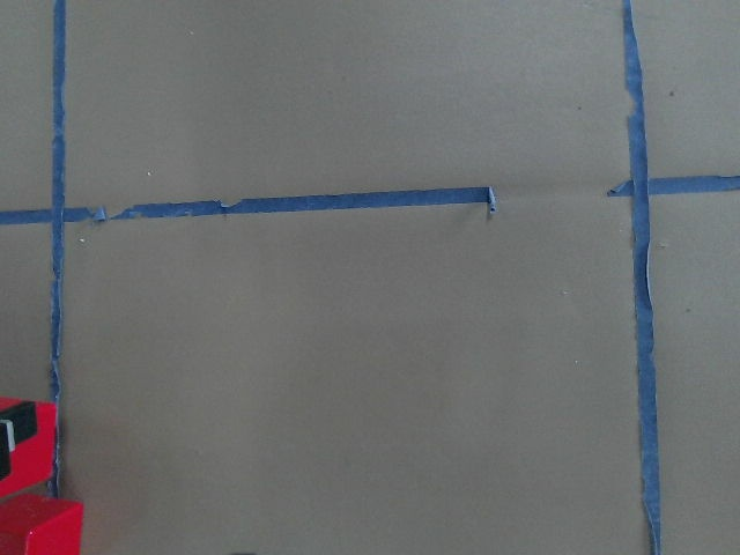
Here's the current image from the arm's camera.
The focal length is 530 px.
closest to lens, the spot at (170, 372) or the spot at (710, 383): The spot at (710, 383)
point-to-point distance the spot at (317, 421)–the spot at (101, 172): 23.4 cm
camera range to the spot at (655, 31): 33.4 cm
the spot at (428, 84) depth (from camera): 35.3 cm
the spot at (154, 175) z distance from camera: 37.7 cm
